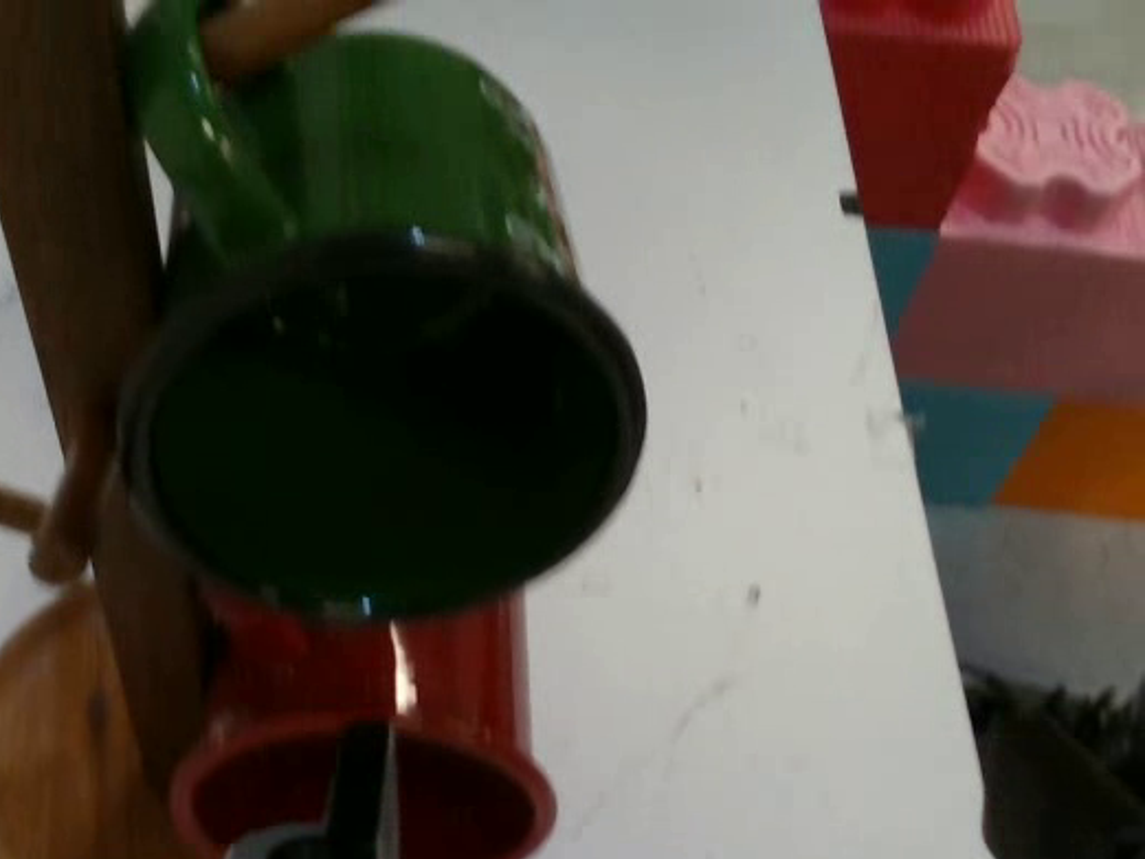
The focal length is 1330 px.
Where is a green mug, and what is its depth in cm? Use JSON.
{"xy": [385, 411], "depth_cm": 28.0}
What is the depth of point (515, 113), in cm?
24.7
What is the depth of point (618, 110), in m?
0.624
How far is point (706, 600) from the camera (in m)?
0.473
